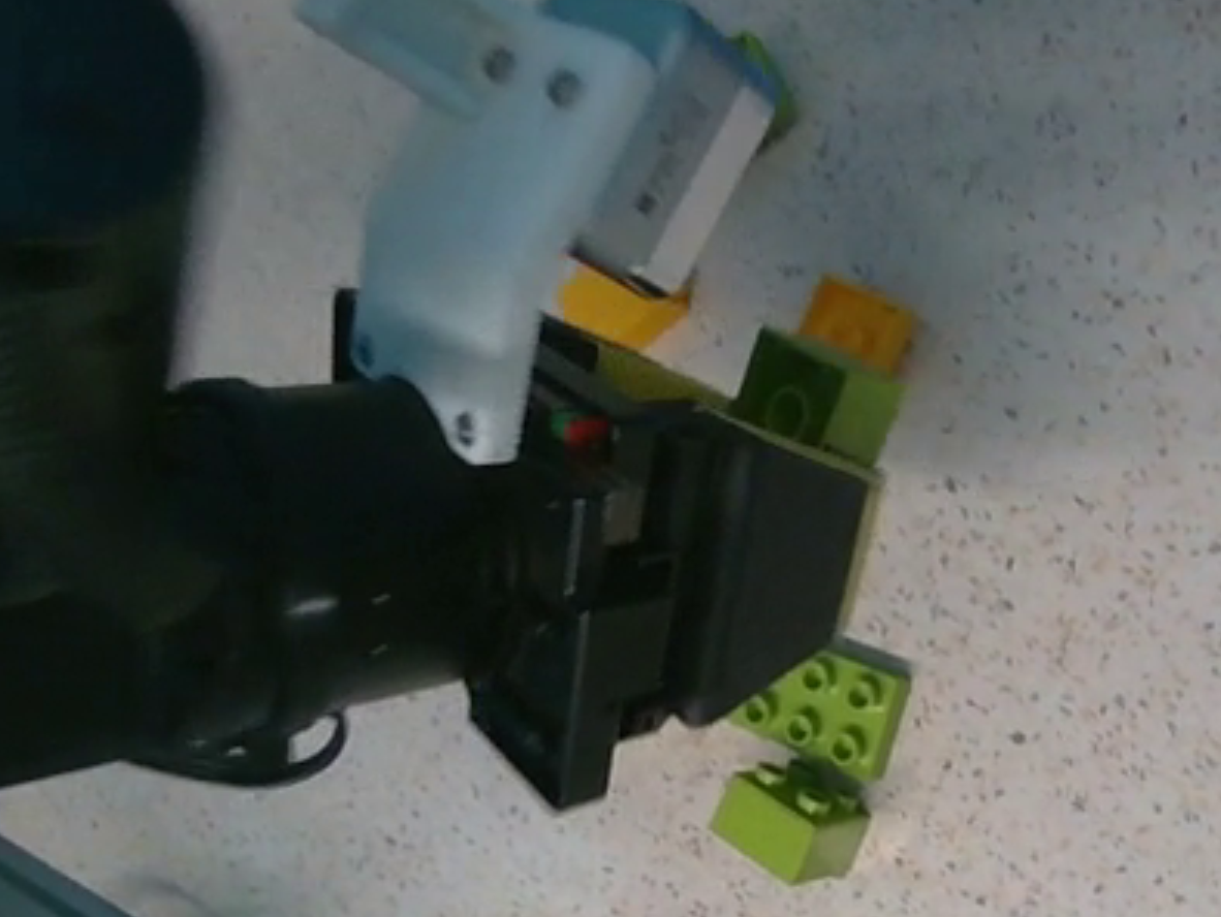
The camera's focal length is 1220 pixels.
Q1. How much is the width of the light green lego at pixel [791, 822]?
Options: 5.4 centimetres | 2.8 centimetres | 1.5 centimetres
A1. 2.8 centimetres

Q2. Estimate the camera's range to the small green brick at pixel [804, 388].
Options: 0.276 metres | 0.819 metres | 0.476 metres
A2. 0.276 metres

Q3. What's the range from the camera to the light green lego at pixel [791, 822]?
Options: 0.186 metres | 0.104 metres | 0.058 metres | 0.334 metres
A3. 0.334 metres

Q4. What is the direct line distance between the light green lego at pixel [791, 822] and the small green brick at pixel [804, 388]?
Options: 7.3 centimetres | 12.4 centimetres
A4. 12.4 centimetres

